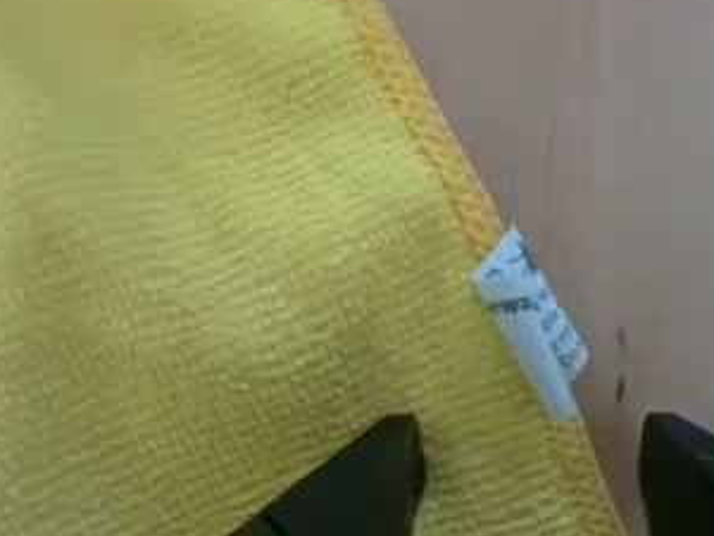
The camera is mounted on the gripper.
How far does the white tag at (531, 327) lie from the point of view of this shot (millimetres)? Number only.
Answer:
98
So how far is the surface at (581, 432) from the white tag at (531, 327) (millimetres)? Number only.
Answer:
17
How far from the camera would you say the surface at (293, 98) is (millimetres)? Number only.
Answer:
113
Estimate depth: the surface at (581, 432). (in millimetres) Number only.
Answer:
101
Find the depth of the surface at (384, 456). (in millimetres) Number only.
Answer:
90
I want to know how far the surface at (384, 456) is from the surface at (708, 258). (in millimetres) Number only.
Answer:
49
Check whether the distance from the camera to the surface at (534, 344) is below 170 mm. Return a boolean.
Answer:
True
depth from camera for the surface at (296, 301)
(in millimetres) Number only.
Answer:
105
